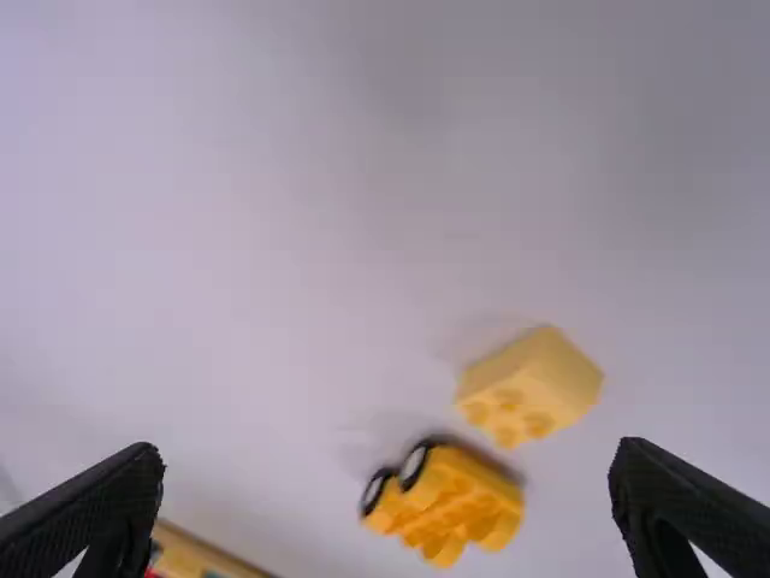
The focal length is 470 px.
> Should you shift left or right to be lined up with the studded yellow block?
Right
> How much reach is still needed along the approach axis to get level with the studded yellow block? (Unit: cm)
6.1 centimeters
